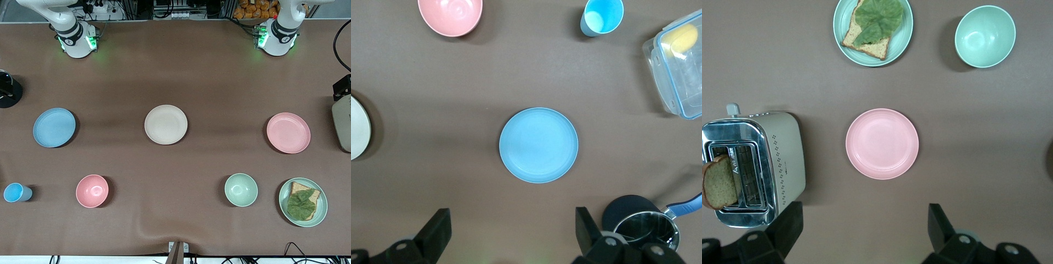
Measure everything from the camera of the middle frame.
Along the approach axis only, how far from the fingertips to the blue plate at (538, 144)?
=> 39.0 cm.
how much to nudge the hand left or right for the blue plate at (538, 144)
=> Roughly 4.3 cm to the right.
